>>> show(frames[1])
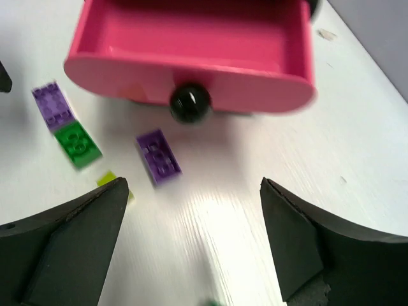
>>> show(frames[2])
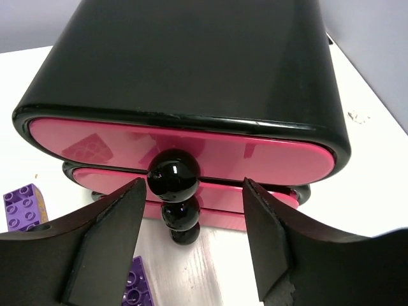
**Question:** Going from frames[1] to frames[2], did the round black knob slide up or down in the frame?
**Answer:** down

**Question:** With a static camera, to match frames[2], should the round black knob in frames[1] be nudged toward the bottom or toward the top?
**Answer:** toward the bottom

